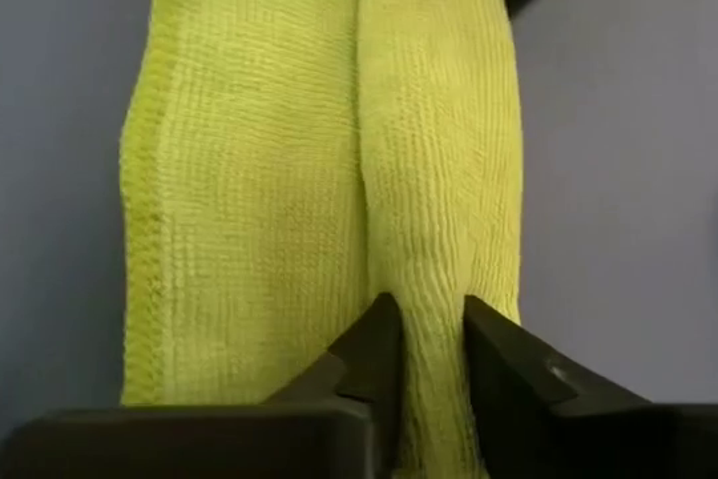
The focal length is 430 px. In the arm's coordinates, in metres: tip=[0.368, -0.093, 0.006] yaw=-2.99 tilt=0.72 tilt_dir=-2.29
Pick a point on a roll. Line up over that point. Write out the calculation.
Roll: at (428, 366)
Going straight down, the gripper lands at: (398, 315)
Gap right in the picture ~ -0.012 m, ignoring height (the point only appears right of the landing spot because of the viewpoint)
Gap up in the picture ~ -0.008 m
Picture right, in the arm's axes = (cos(yaw), sin(yaw)) = (cos(-2.99), sin(-2.99)) = (-0.989, -0.151)
Picture up, in the arm's axes = (-sin(yaw), cos(yaw)) = (0.151, -0.989)
Move = gap right * picture right + gap up * picture up = -0.012 * (-0.989, -0.151) + (-0.008) * (0.151, -0.989) = (0.011, 0.010) m
Goal = tip + move = (0.368, -0.093) + (0.011, 0.010) = (0.379, -0.083) m
Distance to move = sqrt(0.011**2 + 0.010**2) = 0.015 m
Lined up before moving (within 0.02 m)? 0.015 < 0.02, so yes
